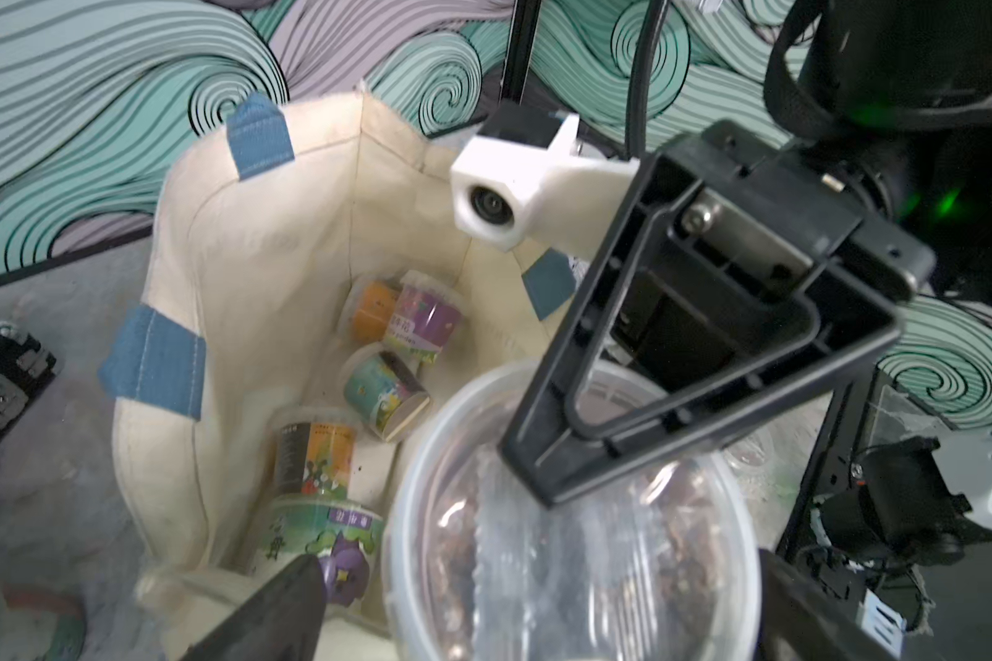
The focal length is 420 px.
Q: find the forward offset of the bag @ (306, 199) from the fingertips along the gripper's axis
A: approximately 0.246 m
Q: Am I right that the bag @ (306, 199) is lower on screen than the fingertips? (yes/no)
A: no
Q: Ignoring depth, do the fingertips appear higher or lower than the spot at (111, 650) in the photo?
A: higher
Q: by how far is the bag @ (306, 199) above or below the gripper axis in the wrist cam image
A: up 0.030 m
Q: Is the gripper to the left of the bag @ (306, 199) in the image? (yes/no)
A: no
